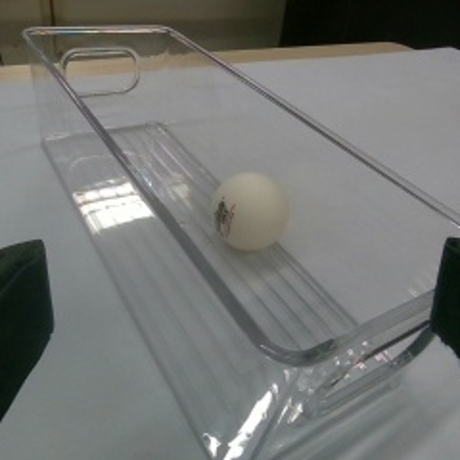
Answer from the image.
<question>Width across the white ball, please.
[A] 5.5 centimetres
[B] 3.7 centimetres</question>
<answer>[B]</answer>
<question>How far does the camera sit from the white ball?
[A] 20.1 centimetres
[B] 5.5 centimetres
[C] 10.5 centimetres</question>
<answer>[A]</answer>
